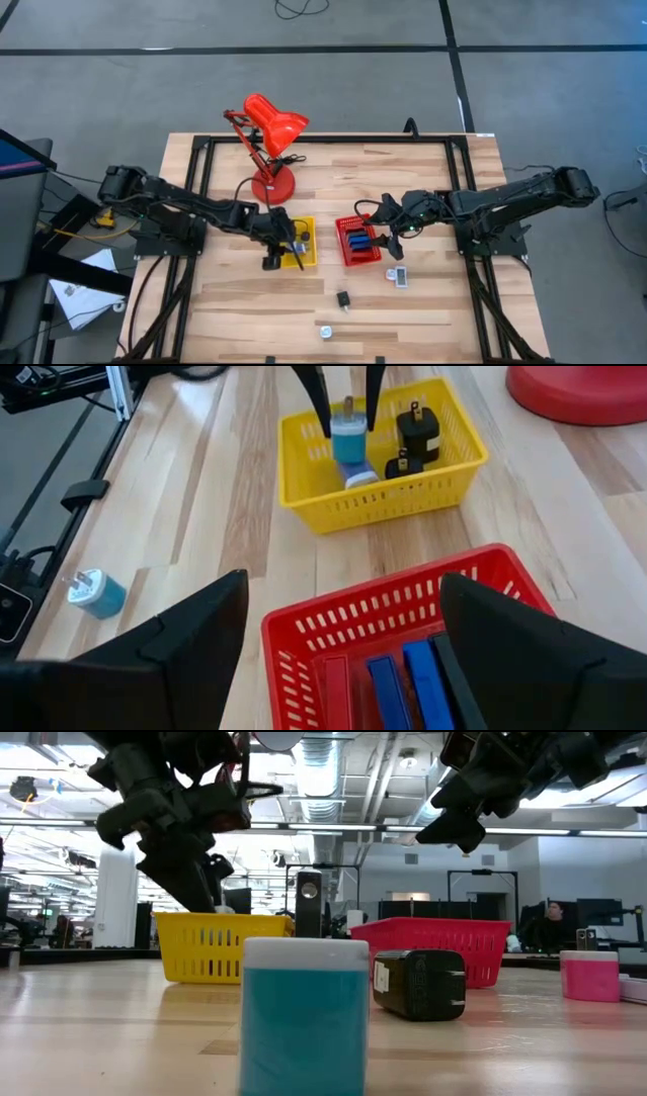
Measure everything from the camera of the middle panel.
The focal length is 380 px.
> Robot: what's my move to the red basket at <404, 616> in my own frame, on all axes in inches? A rough figure will do. Reply in plain English.
Should be 2 inches to the right, 3 inches down and 4 inches forward.
